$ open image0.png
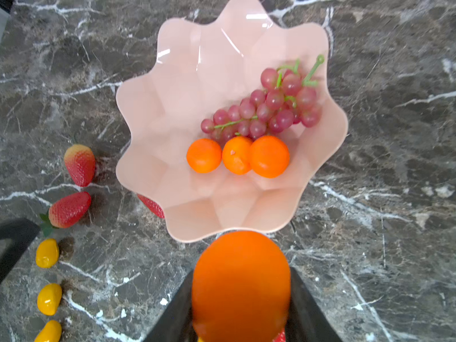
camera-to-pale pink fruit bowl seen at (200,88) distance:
10.6 inches
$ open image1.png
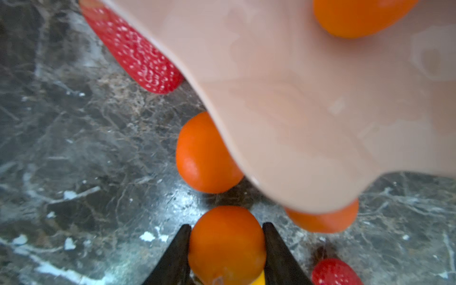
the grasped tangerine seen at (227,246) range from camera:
2.9 inches
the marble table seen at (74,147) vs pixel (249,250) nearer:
pixel (249,250)
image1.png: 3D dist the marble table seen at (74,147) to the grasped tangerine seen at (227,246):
4.8 inches
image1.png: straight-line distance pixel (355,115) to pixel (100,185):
6.3 inches
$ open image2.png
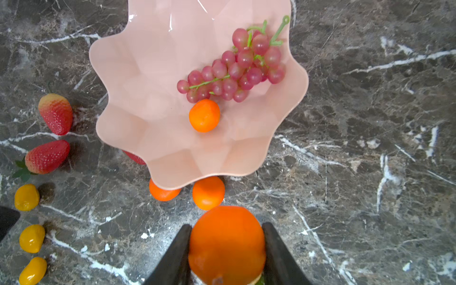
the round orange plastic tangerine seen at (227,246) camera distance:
2.9 inches
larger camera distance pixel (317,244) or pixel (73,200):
pixel (73,200)
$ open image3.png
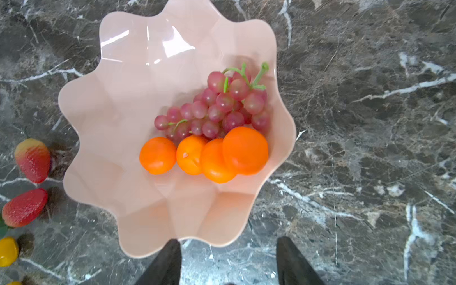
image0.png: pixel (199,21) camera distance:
12.2 inches
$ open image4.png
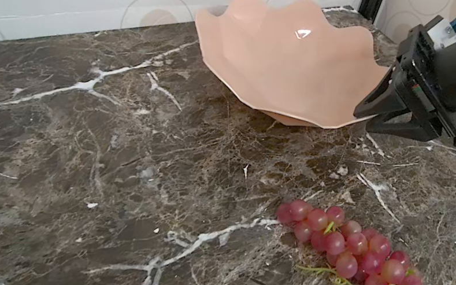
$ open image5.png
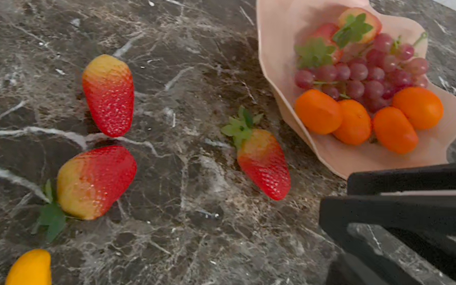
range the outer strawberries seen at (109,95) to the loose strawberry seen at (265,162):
5.4 inches
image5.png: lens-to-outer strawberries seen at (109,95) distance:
9.6 inches
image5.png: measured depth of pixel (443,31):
24.8 inches
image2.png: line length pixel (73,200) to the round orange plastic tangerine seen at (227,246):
12.2 inches
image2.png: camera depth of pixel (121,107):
8.1 inches
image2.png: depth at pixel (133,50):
8.6 inches
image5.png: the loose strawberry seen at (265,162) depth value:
11.8 inches
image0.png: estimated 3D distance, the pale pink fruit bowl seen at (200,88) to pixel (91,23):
11.5 inches
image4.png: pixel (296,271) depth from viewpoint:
13.5 inches
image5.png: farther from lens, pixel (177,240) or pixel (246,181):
pixel (246,181)
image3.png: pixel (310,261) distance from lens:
8.3 inches
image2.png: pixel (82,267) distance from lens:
9.7 inches
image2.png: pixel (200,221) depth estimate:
3.4 inches
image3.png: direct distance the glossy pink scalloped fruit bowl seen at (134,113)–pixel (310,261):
10.6 inches
